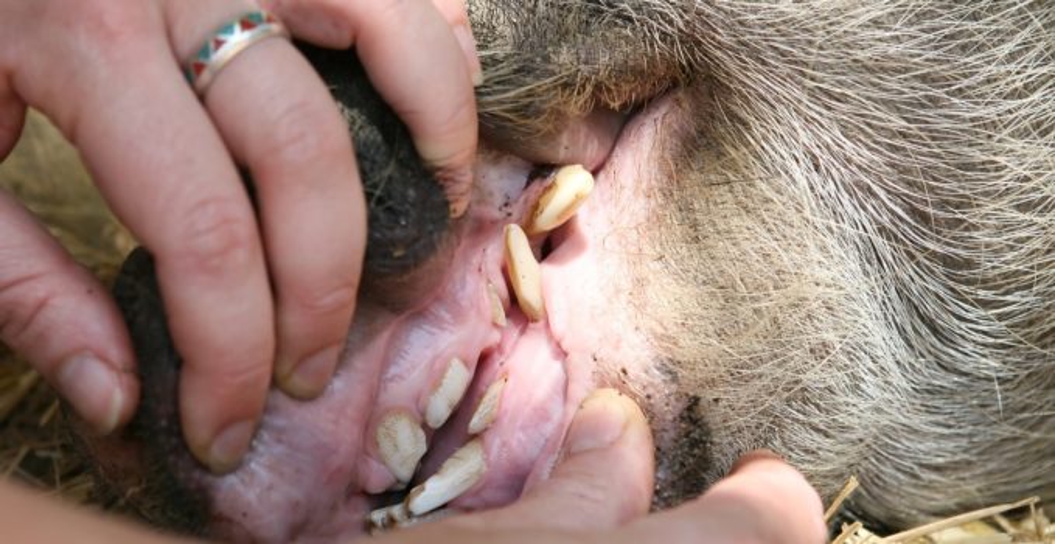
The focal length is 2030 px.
Question: Give me the range from the camera to the turquoise inlaid ring near (230, 45). I need it in inches.
Answer: 14.3 inches.

Question: Give me the range from the camera to the surface at (855, 282). I need it in inches.
Answer: 17.4 inches.

Question: Give me the range from the camera to the surface at (841, 204). I need it in inches.
Answer: 17.4 inches.

Question: Give me the range from the camera to the surface at (673, 317). I need it in inches.
Answer: 17.2 inches.

Question: Give me the range from the camera to the surface at (1026, 83). I need it in inches.
Answer: 17.4 inches.

